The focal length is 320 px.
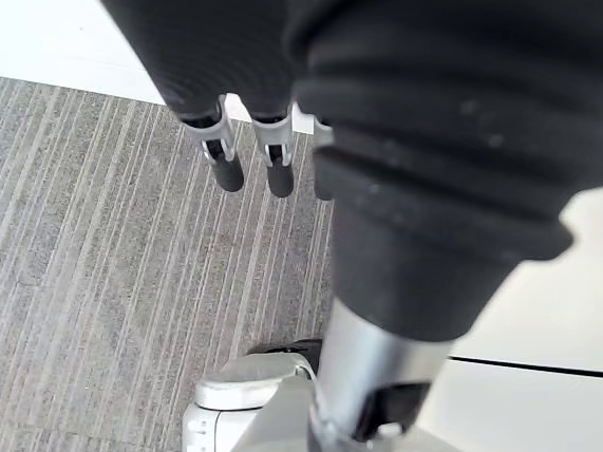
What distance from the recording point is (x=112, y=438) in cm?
55.8

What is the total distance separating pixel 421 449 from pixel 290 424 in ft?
0.243

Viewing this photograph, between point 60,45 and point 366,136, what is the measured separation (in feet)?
2.503

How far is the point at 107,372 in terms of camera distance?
0.584 meters

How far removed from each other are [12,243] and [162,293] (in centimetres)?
29.4

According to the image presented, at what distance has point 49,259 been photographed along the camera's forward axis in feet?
2.058

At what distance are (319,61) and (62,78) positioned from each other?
842 mm

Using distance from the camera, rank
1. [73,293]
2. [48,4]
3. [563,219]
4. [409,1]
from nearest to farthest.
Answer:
[409,1], [563,219], [48,4], [73,293]

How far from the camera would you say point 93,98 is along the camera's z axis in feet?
2.324

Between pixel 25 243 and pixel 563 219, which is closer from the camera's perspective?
pixel 563 219

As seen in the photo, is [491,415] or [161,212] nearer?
[491,415]

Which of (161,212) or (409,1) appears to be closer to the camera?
(409,1)

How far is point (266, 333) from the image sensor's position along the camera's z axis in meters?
0.607

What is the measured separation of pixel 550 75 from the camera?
0.156 feet

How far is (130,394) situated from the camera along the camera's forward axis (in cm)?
57.6

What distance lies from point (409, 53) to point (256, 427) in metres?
0.199

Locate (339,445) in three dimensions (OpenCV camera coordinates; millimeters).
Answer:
(10, 58, 84)

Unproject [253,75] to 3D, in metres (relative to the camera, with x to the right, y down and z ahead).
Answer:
(-0.014, -0.046, 0.099)

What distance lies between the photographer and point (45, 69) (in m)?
0.671

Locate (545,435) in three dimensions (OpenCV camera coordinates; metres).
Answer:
(0.155, 0.133, 0.190)

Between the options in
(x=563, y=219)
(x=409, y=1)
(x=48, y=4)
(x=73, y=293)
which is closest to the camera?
(x=409, y=1)

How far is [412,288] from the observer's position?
0.204 feet

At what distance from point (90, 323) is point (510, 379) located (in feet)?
2.156
